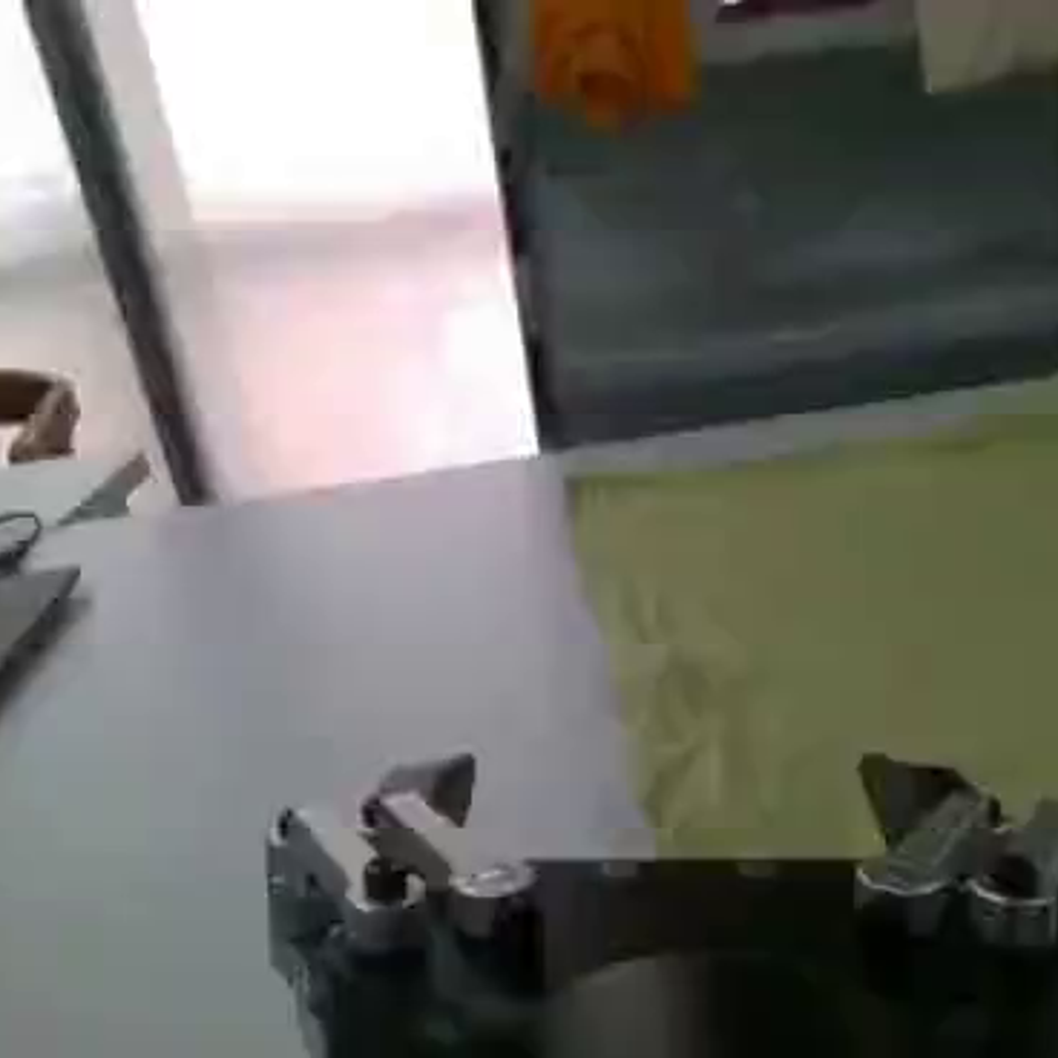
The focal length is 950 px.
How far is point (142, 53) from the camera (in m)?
1.530
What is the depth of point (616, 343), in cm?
125.8
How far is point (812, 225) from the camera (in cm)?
149.9
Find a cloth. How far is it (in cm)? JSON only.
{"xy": [613, 44], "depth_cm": 103.8}
